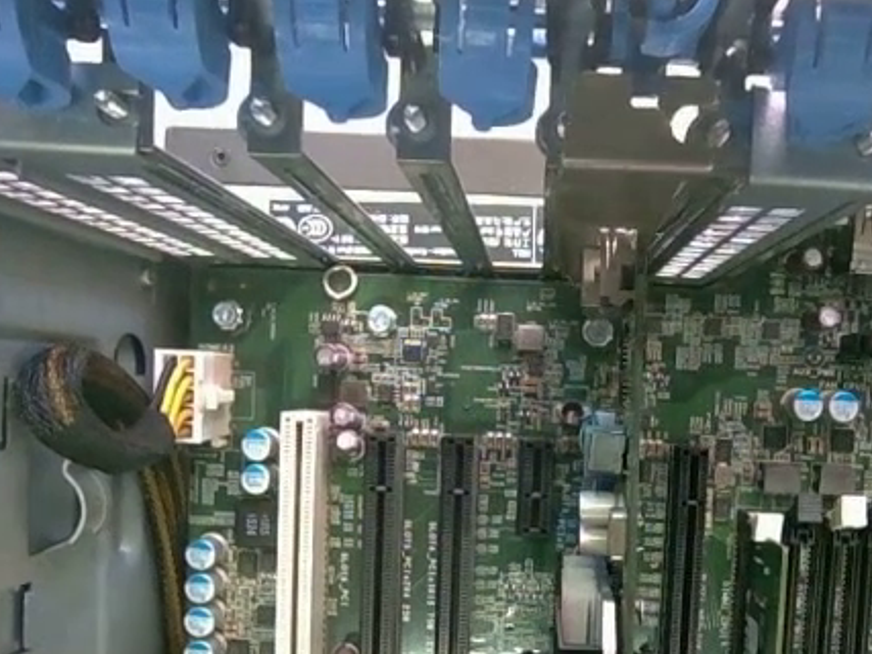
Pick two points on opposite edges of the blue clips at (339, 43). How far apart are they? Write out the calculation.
True size ≈ 1.2 cm
Edges: (279, 52), (380, 37)
Size in the image = √((380 − 279)² + (52 − 37)²) = 102 px
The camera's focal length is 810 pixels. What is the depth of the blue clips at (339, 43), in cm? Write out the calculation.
Distance = focal length × true size / size in the image = 810 × 1.2 / 102 = 9.5 cm
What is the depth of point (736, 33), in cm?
10.4
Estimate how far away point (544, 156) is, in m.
0.113
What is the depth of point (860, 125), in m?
0.101
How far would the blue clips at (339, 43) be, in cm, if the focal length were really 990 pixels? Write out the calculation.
Distance = focal length × true size / size in the image = 990 × 1.2 / 102 = 11.6 cm
